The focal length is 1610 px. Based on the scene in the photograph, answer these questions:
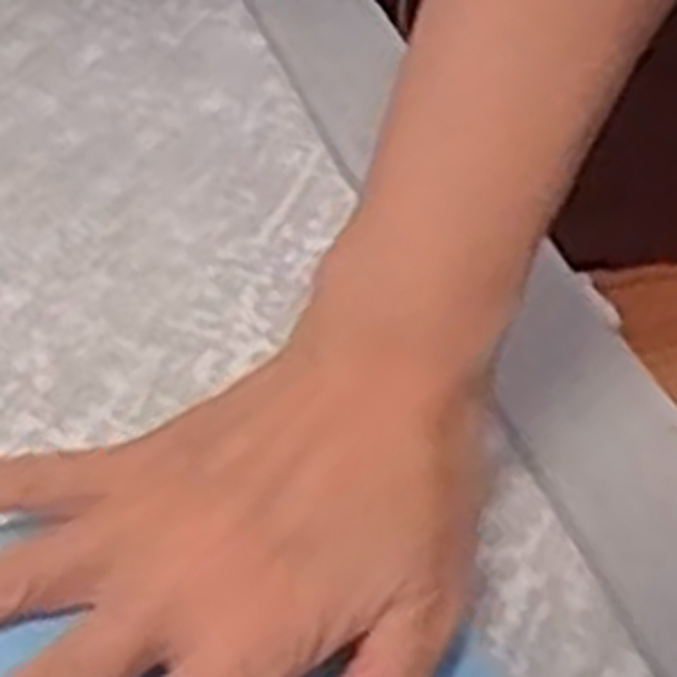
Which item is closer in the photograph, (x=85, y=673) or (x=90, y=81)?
(x=85, y=673)

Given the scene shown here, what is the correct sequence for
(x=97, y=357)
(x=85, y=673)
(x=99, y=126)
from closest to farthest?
(x=85, y=673) → (x=97, y=357) → (x=99, y=126)

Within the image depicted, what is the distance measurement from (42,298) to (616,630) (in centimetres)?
21.9

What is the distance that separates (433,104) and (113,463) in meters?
0.13

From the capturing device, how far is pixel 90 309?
0.56 metres

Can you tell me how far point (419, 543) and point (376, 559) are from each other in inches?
0.47

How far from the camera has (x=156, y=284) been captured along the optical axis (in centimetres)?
56.5

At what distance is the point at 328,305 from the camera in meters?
0.43

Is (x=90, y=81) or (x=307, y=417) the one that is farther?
(x=90, y=81)

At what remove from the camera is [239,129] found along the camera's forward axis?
0.64 m

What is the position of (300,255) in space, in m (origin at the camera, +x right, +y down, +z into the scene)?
(-0.014, -0.030, 0.582)

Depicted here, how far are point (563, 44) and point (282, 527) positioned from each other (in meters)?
0.14

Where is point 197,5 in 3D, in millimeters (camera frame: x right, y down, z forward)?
(-61, -147, 698)

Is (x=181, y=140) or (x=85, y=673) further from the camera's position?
(x=181, y=140)

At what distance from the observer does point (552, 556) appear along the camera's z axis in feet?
1.63

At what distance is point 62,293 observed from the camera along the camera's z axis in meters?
0.56

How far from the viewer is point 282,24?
2.268 feet

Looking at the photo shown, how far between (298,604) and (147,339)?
0.17m

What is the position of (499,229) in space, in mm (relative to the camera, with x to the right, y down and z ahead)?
(41, -28, 416)

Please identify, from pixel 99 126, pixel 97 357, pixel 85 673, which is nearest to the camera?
pixel 85 673

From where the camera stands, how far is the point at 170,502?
0.42m

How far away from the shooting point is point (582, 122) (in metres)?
0.41

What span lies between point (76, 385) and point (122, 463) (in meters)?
0.10
